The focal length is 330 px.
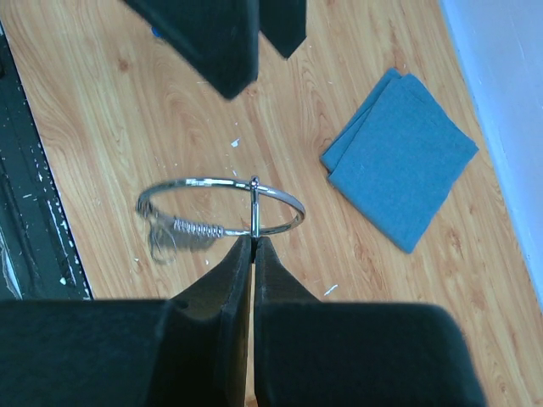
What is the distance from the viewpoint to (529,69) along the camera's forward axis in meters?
0.557

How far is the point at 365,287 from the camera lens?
0.506m

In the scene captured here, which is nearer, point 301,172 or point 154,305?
point 154,305

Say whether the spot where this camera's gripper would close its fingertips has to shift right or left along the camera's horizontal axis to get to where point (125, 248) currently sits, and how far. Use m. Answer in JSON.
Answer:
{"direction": "left", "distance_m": 0.168}

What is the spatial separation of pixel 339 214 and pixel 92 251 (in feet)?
1.118

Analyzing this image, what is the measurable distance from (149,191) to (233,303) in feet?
1.203

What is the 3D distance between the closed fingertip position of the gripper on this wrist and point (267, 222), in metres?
0.315

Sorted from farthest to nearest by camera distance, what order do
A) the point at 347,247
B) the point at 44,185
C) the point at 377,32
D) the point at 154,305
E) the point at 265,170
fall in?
the point at 377,32 → the point at 347,247 → the point at 265,170 → the point at 44,185 → the point at 154,305

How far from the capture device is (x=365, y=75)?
1.807ft

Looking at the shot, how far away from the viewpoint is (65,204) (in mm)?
384

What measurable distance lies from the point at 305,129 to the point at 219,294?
44.5cm

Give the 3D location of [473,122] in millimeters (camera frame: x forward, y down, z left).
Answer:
(624, -151, -391)

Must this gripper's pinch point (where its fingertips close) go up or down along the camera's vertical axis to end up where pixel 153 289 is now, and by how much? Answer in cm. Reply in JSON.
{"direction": "down", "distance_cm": 8.9}

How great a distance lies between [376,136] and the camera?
1.716ft

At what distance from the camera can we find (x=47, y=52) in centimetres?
39.6

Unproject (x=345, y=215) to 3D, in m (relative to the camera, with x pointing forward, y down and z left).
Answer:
(0.508, 0.022, -0.118)

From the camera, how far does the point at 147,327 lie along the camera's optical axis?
0.104 ft

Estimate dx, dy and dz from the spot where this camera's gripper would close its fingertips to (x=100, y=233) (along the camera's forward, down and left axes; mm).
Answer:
(244, 19, 195)

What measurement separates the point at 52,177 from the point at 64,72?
131 mm

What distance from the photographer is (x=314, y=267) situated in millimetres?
481

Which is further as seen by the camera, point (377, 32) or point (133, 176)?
point (377, 32)

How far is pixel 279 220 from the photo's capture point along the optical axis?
47.1cm

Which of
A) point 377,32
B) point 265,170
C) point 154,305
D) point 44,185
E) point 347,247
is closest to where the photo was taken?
point 154,305

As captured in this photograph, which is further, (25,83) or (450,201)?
(450,201)

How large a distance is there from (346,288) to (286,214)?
0.146 m

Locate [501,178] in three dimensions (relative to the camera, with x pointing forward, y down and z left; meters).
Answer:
(0.632, -0.044, -0.449)

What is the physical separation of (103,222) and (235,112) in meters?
0.226
